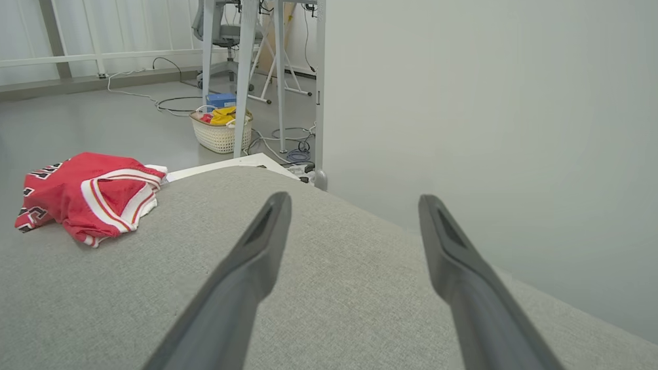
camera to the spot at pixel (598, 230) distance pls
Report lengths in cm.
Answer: 46.4
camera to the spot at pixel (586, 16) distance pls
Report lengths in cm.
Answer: 38.6
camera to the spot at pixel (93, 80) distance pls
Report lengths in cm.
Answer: 255.1
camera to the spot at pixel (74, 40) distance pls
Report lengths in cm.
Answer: 238.3
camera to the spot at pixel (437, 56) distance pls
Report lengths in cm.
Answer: 54.5
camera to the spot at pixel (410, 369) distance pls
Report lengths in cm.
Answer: 26.3
